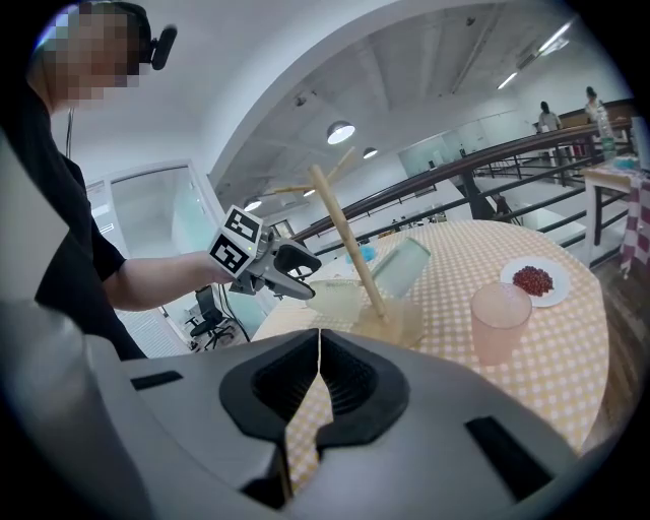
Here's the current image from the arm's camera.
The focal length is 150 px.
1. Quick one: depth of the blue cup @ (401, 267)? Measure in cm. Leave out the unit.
24.5
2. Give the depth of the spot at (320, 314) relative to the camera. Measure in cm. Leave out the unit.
46.9
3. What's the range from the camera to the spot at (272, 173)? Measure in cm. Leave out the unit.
480.8
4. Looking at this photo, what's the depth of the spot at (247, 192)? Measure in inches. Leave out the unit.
183.3
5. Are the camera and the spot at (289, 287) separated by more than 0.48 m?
no
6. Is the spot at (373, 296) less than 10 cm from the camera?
no
